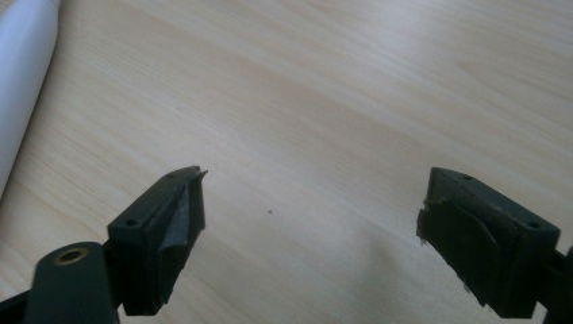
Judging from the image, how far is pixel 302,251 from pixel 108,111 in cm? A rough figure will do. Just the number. 12
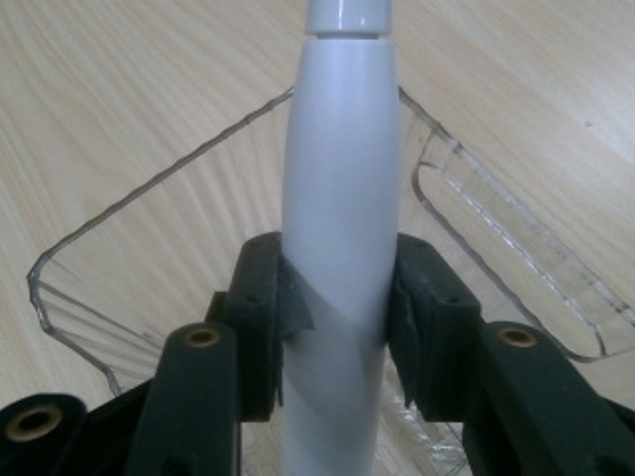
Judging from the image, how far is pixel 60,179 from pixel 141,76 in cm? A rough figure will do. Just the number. 8
